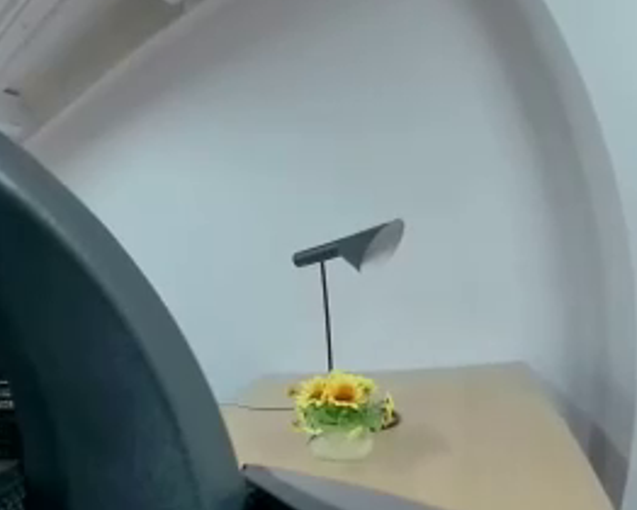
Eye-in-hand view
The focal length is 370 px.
camera range to the spot at x=237, y=144:
1.65 m.
farther object (the spot at x=81, y=173 | the spot at x=322, y=44):
The spot at x=81, y=173.
estimated depth of the spot at x=348, y=81:
1.51 m.
the spot at x=485, y=197 depth (from camera):
1.36 m.
the spot at x=438, y=127 distance from lens:
1.41 m.
